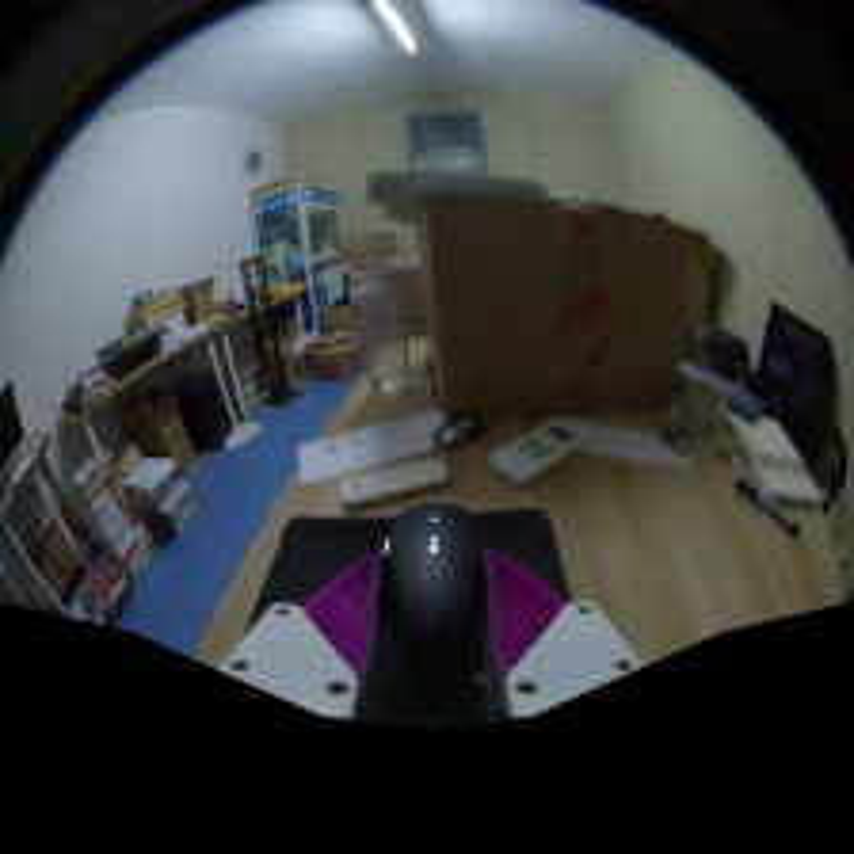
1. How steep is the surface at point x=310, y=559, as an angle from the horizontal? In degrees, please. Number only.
1
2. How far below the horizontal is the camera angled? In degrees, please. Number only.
30
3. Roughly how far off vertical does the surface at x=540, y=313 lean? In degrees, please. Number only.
0
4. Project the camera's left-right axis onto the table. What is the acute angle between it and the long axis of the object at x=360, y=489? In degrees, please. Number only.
17
